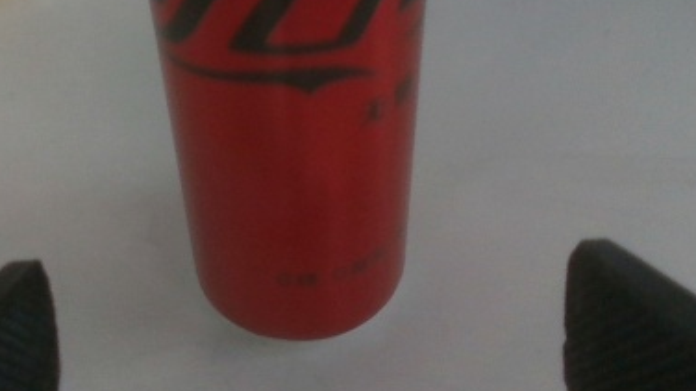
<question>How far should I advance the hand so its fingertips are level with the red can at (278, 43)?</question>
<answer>around 3.9 centimetres</answer>
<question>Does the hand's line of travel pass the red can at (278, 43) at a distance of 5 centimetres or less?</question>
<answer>yes</answer>
